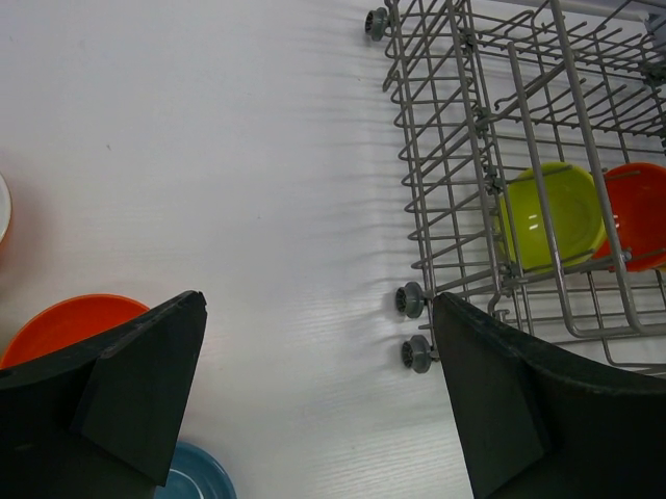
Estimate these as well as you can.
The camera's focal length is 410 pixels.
> What's the horizontal offset of the red-orange bowl at pixel (x=75, y=319) from the tool tip in this view? Report lengths in cm.
left 18.7cm
> What's the camera's distance to the red-orange bowl at pixel (x=75, y=319)? Report lengths in cm.
around 29.8cm
